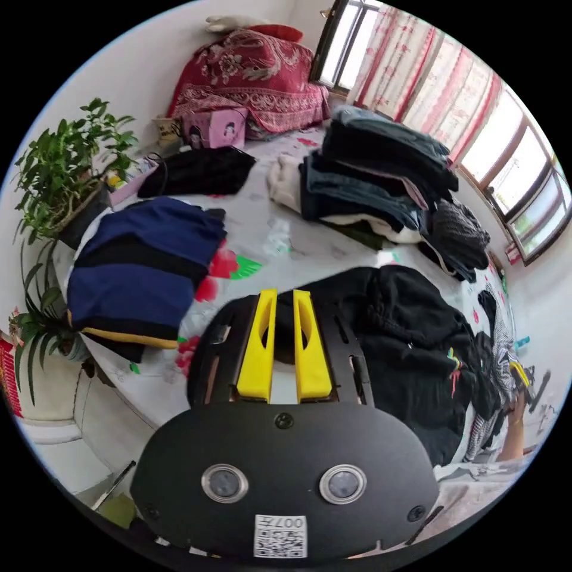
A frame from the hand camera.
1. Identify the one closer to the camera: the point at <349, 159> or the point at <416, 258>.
the point at <349, 159>
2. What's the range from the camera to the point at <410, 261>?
0.589 m
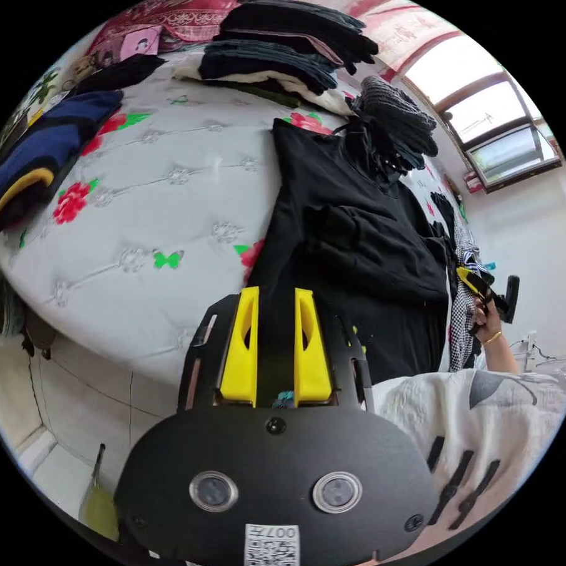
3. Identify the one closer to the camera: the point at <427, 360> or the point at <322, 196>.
the point at <322, 196>
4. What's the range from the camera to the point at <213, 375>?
0.064 m
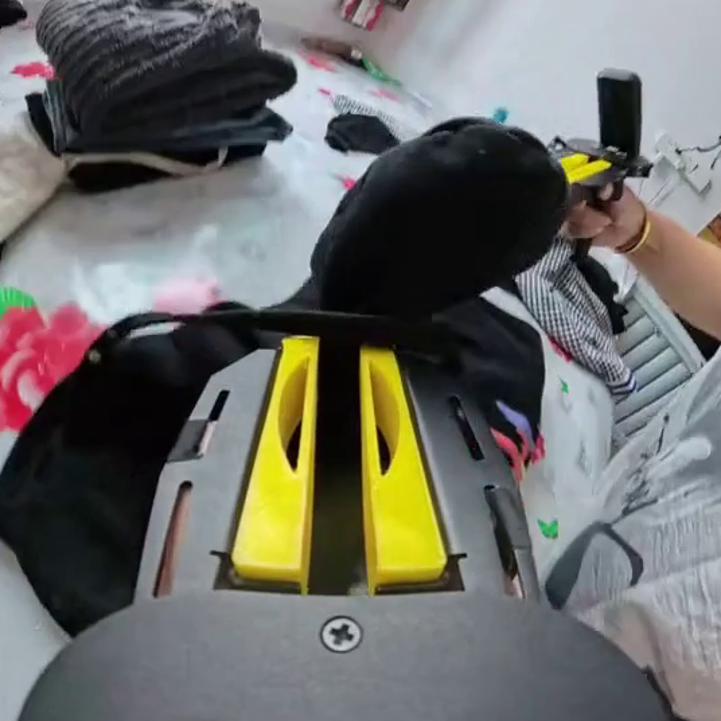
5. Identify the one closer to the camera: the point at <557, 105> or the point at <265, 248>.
the point at <265, 248>
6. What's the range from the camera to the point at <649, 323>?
1.842 m
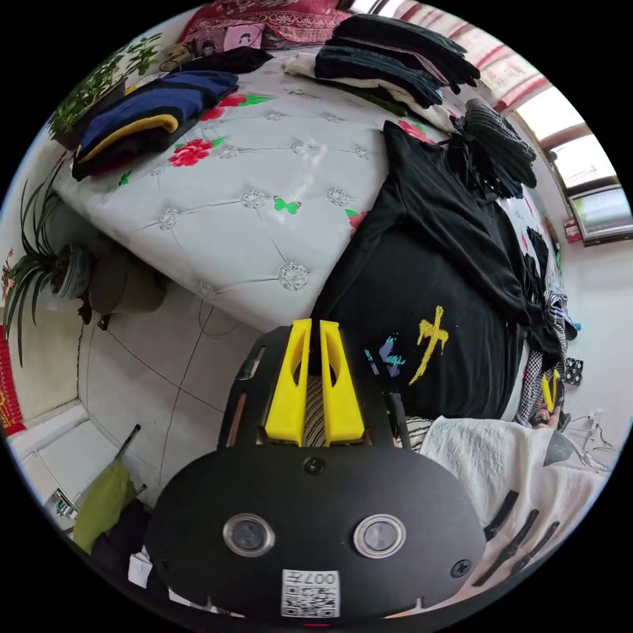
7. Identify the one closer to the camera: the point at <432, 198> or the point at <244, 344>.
the point at <432, 198>
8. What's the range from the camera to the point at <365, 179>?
0.295 m
